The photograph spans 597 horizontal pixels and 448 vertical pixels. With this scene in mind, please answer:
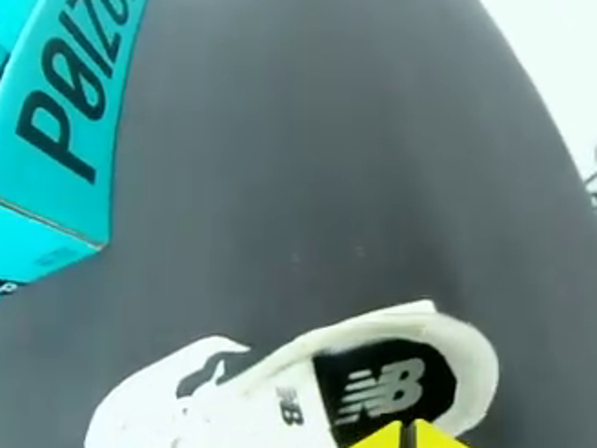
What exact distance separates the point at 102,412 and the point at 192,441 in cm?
9.4

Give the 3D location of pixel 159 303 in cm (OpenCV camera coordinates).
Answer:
(-11.5, 5.8, 29.2)

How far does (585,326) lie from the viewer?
0.219 m

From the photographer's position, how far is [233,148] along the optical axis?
31.9 cm

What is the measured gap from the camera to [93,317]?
303 millimetres

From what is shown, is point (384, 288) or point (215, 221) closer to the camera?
point (384, 288)

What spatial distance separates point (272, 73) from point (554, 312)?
312 mm

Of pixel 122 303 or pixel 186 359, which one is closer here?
pixel 186 359

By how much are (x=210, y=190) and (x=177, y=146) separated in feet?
0.200

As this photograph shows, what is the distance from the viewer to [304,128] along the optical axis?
31.2 centimetres

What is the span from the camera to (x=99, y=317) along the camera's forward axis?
30.2cm

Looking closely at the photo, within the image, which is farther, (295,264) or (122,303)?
(122,303)

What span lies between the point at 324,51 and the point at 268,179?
0.444 ft

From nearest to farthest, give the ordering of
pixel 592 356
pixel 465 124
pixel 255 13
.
1. pixel 592 356
2. pixel 465 124
3. pixel 255 13

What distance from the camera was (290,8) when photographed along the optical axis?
365 mm

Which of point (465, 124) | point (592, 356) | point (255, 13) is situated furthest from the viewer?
point (255, 13)

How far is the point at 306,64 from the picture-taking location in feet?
1.095

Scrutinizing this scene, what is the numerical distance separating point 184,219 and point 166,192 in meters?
0.034

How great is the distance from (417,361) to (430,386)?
0.017 m

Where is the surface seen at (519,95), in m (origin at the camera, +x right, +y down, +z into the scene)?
(0.185, -0.122, 0.288)

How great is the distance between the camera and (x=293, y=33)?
13.80 inches

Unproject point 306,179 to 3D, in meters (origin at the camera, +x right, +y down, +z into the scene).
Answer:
(0.006, -0.034, 0.297)

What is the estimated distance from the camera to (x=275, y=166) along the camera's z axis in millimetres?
305
